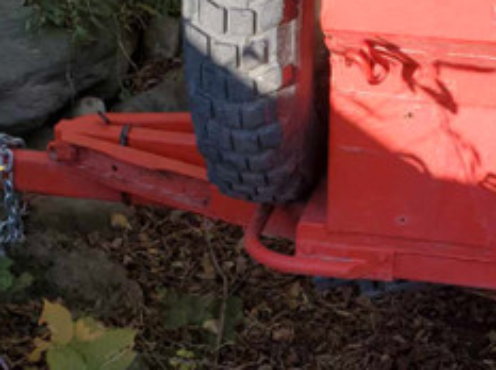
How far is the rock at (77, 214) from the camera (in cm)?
381.1
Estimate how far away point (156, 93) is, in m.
4.438
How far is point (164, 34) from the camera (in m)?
4.590
